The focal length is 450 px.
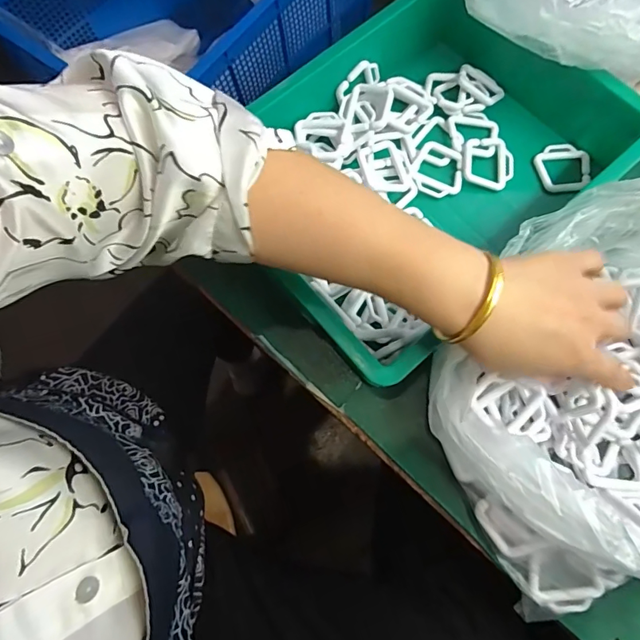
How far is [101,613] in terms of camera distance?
0.813 ft

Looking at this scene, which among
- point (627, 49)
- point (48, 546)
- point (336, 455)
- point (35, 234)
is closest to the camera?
point (35, 234)

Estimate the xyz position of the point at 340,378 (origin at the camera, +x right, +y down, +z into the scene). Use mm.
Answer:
(20, 52, 418)

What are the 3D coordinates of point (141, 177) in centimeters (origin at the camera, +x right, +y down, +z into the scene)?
(-9.3, -7.5, 23.8)

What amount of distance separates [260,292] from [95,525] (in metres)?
0.240

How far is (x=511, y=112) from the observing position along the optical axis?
0.461 metres

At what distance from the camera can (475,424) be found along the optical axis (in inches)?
13.61

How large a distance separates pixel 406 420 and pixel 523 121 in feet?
1.091

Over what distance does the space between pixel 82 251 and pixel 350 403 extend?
256 millimetres

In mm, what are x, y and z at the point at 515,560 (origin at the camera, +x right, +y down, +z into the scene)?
(151, 182, 354)

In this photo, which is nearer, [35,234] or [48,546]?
[35,234]

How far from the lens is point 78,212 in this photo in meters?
0.219

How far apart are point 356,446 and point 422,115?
863 millimetres

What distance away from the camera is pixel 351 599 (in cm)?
44.2

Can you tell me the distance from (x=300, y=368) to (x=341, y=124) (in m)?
0.239

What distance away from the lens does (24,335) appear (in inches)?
24.36

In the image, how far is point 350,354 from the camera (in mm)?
353

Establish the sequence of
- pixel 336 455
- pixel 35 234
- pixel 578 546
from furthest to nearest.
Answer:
1. pixel 336 455
2. pixel 578 546
3. pixel 35 234

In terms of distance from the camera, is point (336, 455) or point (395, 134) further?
point (336, 455)

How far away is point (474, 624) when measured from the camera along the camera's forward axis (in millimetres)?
386

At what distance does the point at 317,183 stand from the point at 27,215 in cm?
14.1

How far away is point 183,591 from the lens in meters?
0.387

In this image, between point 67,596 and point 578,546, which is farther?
point 578,546
